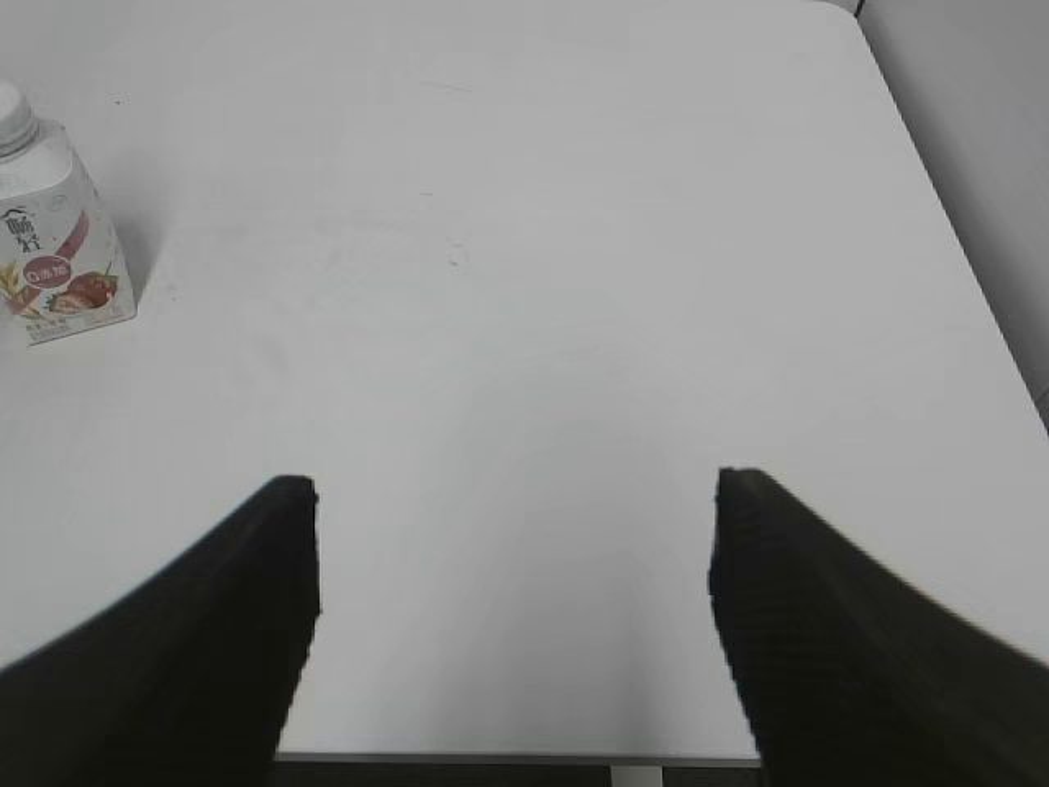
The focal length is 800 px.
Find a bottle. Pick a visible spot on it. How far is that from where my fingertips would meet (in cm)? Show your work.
Where the fingertips would meet: at (521, 532), depth ≈ 12.1 cm
Bottle: at (58, 230), depth ≈ 41.2 cm
Ahead = object depth - fingertip depth = 41.2 - 12.1 = 29.1 cm
Right of the fingertips ≈ -23.8 cm
Down from the fingertips ≈ -9.3 cm
Distance = √(ahead² + right² + down²) = √(29.1² + (-23.8)² + (-9.3)²) = 38.7 cm
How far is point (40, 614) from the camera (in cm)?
35.0
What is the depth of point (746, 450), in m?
0.419
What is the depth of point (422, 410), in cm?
42.6
